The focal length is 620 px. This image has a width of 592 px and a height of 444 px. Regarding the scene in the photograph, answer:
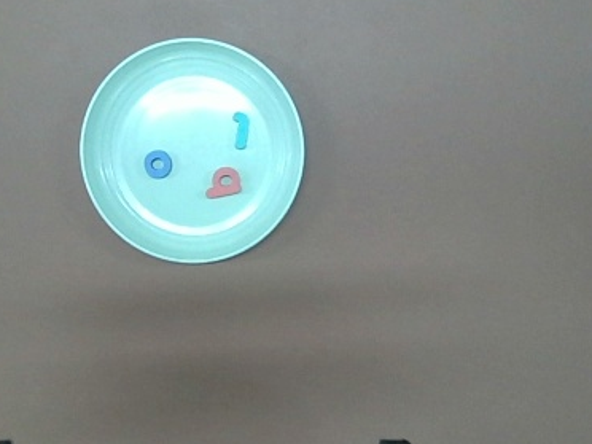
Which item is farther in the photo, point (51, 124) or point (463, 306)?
point (463, 306)

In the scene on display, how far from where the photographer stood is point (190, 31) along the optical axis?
0.55m

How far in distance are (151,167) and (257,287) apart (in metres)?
0.15

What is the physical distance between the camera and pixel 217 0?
549mm

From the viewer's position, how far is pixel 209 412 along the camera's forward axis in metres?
0.59

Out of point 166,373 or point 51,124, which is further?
point 166,373

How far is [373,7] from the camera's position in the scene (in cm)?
56.2

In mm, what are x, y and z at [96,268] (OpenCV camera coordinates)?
(-189, 44, 569)

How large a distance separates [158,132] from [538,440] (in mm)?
473

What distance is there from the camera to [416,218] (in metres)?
0.59

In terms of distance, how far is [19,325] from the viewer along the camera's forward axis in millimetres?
569

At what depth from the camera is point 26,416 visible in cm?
58.1

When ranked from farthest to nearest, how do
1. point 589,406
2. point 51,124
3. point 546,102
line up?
1. point 589,406
2. point 546,102
3. point 51,124

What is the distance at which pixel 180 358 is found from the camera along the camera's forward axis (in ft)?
1.92

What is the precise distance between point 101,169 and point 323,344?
0.27 m

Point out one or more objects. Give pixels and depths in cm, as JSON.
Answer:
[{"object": "green plate", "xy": [121, 198], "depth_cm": 55.0}]

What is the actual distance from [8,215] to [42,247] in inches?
1.69

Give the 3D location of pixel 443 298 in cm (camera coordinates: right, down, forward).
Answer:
(13.8, 7.2, 60.0)
